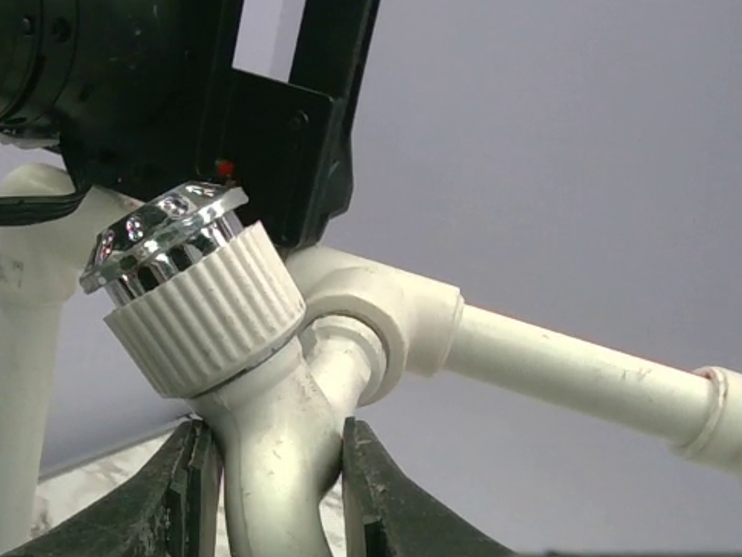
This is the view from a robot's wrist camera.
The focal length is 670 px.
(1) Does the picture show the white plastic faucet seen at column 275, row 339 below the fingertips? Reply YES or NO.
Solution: NO
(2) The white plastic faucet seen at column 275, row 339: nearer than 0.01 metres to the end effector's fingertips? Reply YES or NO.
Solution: NO
